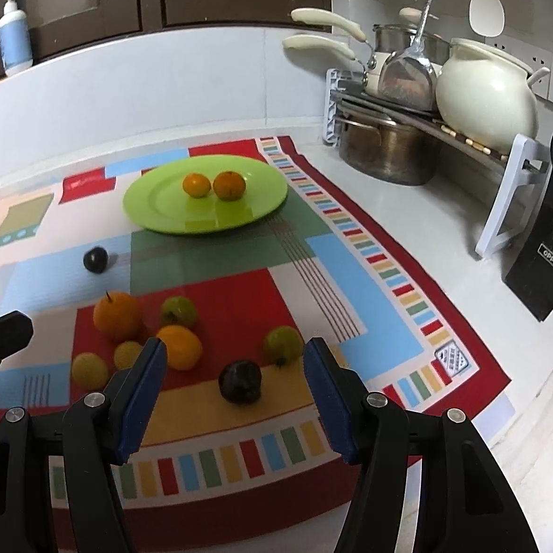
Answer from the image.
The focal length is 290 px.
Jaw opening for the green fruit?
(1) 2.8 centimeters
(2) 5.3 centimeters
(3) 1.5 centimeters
1
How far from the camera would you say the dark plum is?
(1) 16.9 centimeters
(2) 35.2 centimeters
1
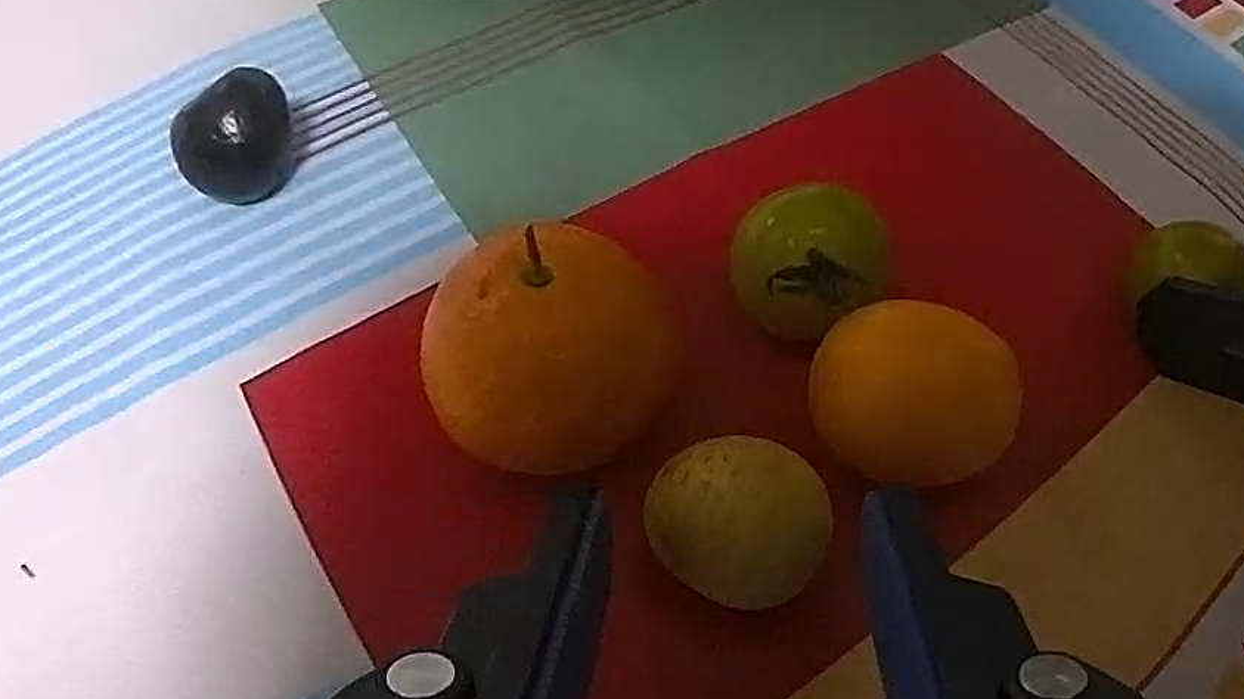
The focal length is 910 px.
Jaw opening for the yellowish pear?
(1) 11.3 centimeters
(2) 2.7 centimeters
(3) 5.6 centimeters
2
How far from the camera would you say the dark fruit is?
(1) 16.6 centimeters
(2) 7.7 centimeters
1
